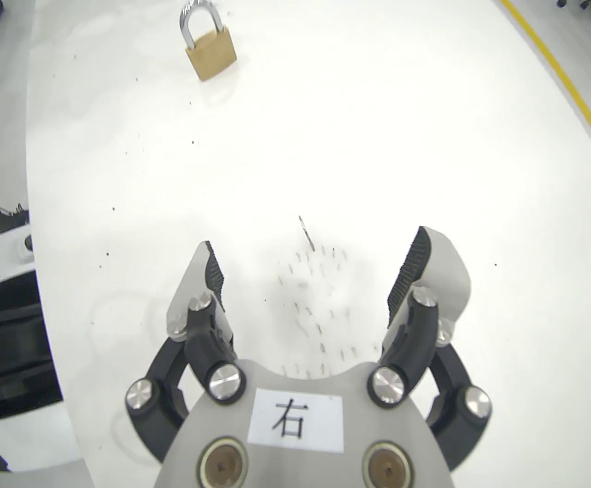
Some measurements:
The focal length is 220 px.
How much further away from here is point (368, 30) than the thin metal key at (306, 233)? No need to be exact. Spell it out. five centimetres
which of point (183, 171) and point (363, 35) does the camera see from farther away point (363, 35)
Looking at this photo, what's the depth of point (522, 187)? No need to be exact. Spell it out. twenty centimetres
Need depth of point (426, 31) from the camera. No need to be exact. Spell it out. twenty-three centimetres
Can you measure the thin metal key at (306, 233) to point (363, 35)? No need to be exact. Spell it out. twenty-three centimetres
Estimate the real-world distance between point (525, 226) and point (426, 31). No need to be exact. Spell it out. twenty-three centimetres
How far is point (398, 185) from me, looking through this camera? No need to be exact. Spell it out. twenty centimetres
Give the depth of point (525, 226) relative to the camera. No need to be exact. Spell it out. nineteen centimetres
